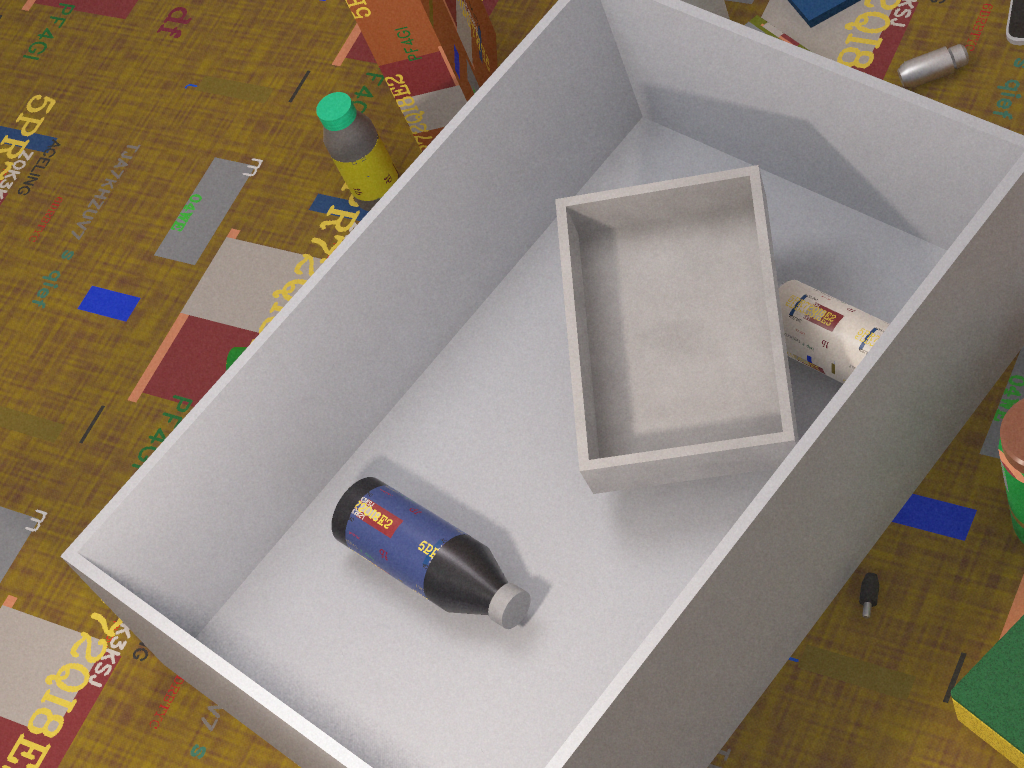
Report the depth value at the bottle near (356, 149). (in meters) -> 1.68 m from the camera.
Depth of the bin near (675, 331) from the viewer, in meters? -> I'd say 1.51 m.
What's the distance to the plug near (932, 65) from the camera position, in meters? -> Approximately 1.63 m.
what depth is the spot at (907, 241) at
(in meters) -> It's about 1.57 m away.
How much more distant from the viewpoint is the spot at (162, 160) than the spot at (281, 390), in meters? -> Approximately 0.35 m.
How far away does the spot at (338, 544) sit from the point where this was shot, in meters? -> Estimated at 1.56 m.
